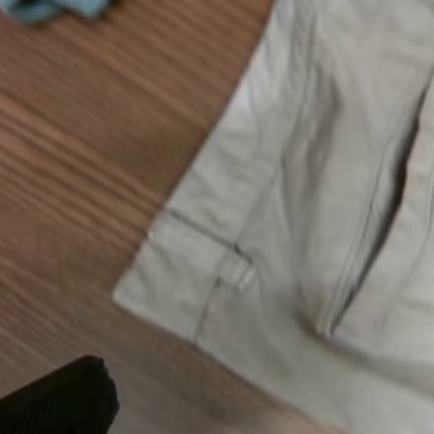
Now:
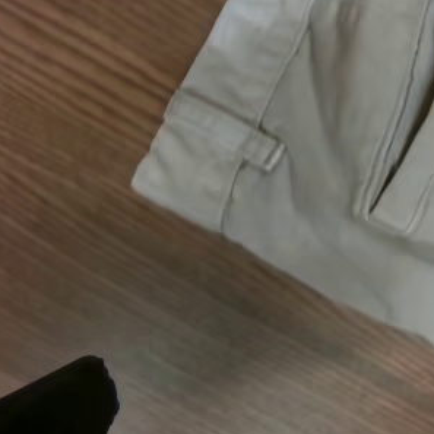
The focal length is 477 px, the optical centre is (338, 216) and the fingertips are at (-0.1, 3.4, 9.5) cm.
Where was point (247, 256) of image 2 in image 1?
[218, 365]
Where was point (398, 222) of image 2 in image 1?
[357, 341]
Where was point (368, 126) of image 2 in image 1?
[331, 252]
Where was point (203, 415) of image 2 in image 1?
out of view
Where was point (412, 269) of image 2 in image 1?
[370, 382]
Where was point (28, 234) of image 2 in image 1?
[6, 334]
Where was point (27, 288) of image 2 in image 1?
out of view
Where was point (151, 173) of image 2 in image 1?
[133, 287]
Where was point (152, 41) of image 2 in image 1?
[141, 160]
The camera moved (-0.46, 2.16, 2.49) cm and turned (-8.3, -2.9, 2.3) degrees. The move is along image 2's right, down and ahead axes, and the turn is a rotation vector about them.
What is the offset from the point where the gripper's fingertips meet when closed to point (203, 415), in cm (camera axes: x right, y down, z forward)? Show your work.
In image 1: out of view, so can't triangulate
Depth by eye ~ 23.2 cm
Right of the camera = (x - centre x) * depth / focal length = (203 - 338) * 23.2 / 477 = -6.6 cm
Down from the camera = (y - centre y) * depth / focal length = (415 - 216) * 23.2 / 477 = 9.7 cm
From the fingertips = (right, down, depth) - fingertips = (-6.6, 9.7, 23.2) - (-0.1, 3.4, 9.5) = (-6.5, 6.3, 13.7) cm
If I closed now, would that point be between the fingertips? no
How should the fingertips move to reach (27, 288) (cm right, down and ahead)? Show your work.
In image 1: out of view, so can't triangulate
Depth by eye ~ 22.0 cm
Right of the camera ~ -14.6 cm
Down from the camera ~ 3.4 cm
From the fingertips = (right, down, depth) - fingertips = (-14.6, 3.4, 22.0) - (-0.1, 3.4, 9.5) = (-14.5, 0.0, 12.5) cm
If I closed now, would that point be between the fingertips? no
